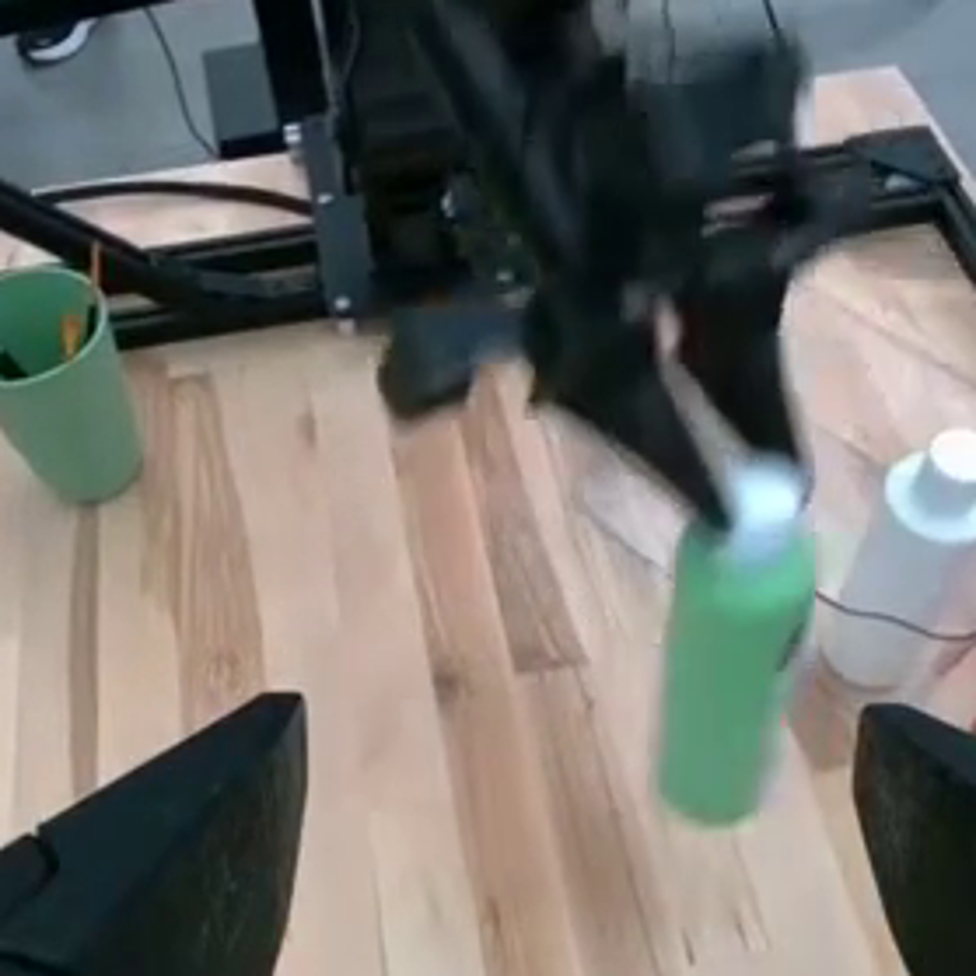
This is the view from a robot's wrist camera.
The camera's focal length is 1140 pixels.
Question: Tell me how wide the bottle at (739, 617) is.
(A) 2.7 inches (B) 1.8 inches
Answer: (B) 1.8 inches

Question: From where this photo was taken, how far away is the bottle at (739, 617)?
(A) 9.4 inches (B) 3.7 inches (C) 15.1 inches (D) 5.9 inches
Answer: (C) 15.1 inches

